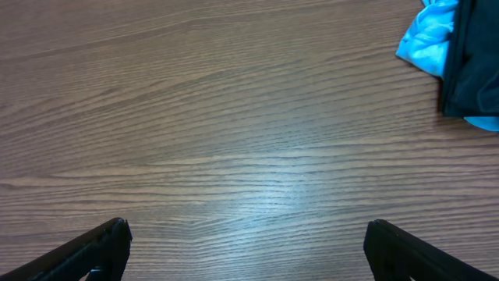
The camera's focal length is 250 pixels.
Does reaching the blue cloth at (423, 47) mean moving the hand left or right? It's right for the blue cloth at (423, 47).
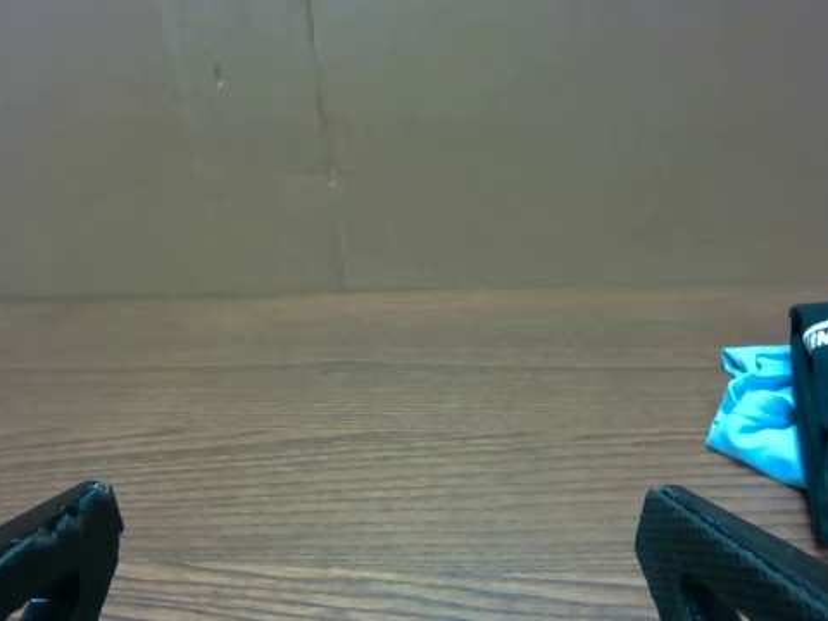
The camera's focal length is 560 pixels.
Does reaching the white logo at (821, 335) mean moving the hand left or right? It's right for the white logo at (821, 335).
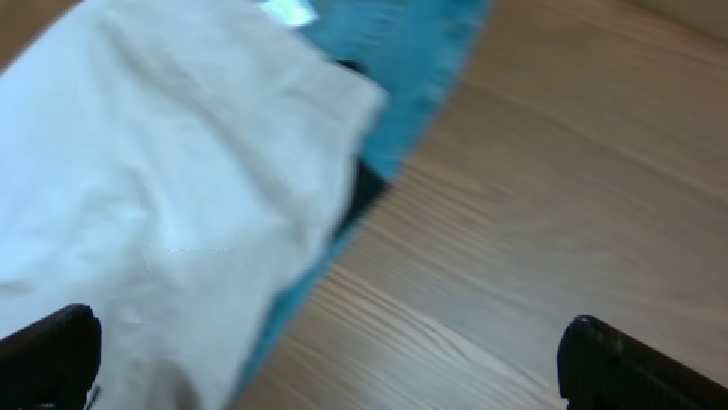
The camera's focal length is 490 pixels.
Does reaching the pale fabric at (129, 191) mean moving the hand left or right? It's left for the pale fabric at (129, 191).
